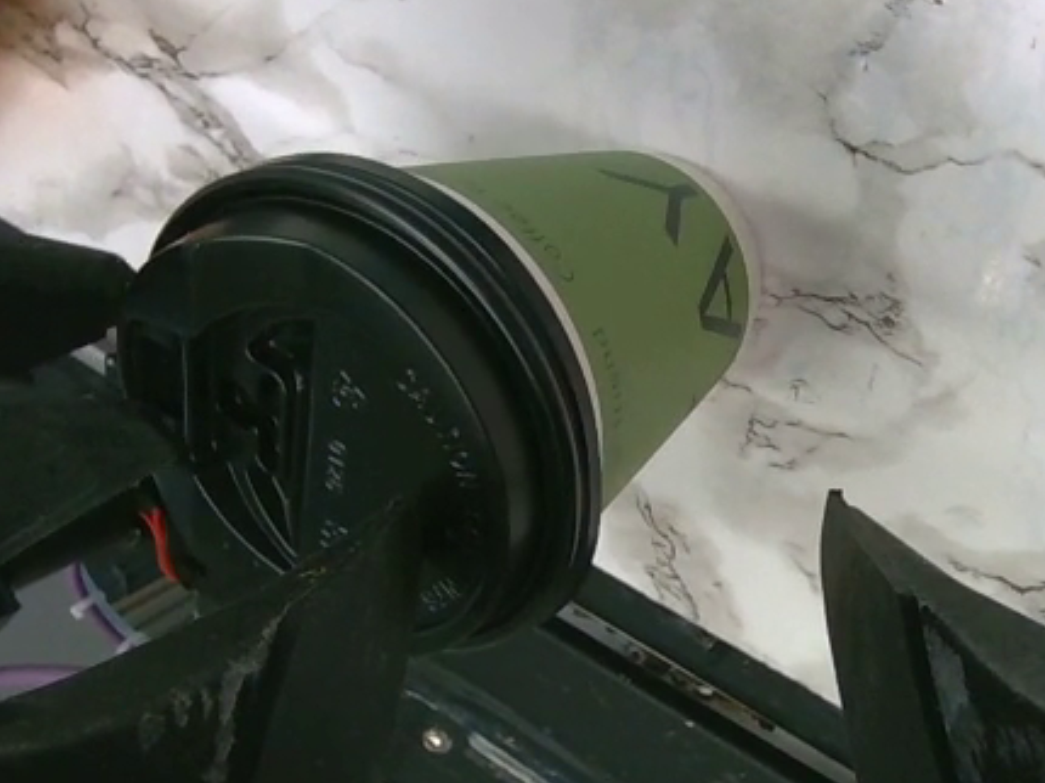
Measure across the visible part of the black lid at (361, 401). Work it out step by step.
Actual size ≈ 8.1 cm
Endpoints: (282, 162), (443, 646)
Apparent size = √((443 − 282)² + (646 − 162)²) = 510 px
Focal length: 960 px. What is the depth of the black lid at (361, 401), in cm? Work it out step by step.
Depth = focal length × actual size / apparent size = 960 × 8.1 / 510 = 15.2 cm
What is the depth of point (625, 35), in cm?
23.4
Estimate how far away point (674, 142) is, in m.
0.238
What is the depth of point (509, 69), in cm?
25.3
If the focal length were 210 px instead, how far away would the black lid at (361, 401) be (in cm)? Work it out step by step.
Depth = focal length × actual size / apparent size = 210 × 8.1 / 510 = 3.3 cm
